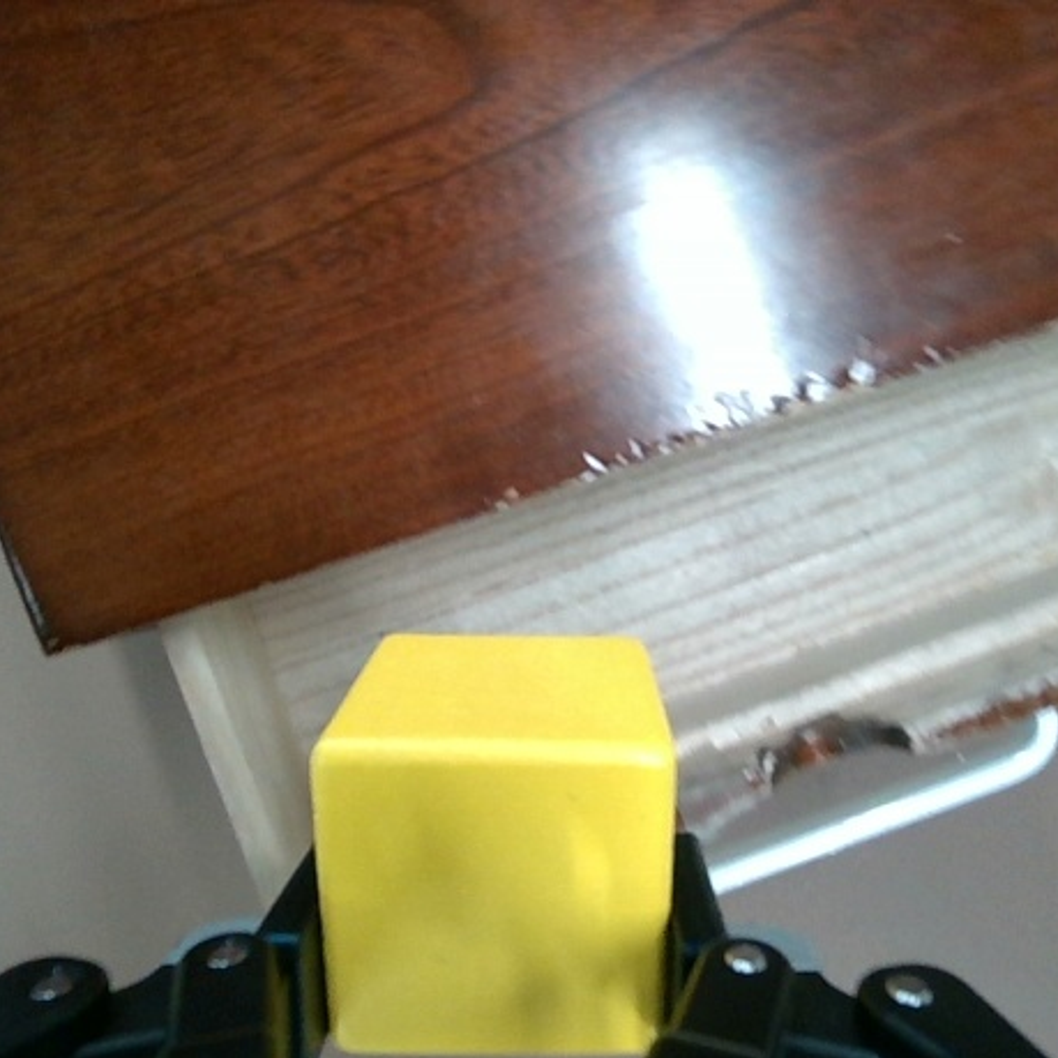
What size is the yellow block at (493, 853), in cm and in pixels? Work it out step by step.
Physical span: about 6.8 cm
Edges: (493, 637), (493, 1054)
Apparent span = 1054 - 637 = 417 px
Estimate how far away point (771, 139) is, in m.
0.208
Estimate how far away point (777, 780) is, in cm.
24.5
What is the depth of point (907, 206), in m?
0.211
